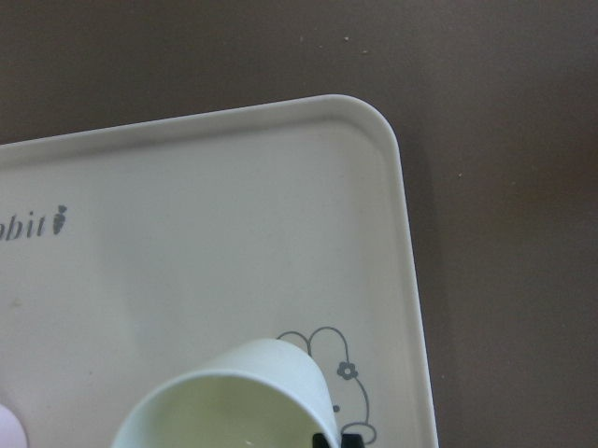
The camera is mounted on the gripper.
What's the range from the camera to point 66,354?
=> 246mm
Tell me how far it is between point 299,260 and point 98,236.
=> 116mm
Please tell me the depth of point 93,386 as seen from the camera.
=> 244mm
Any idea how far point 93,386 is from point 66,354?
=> 24mm
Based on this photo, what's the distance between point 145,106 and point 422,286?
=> 186mm
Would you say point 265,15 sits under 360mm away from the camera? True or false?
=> true
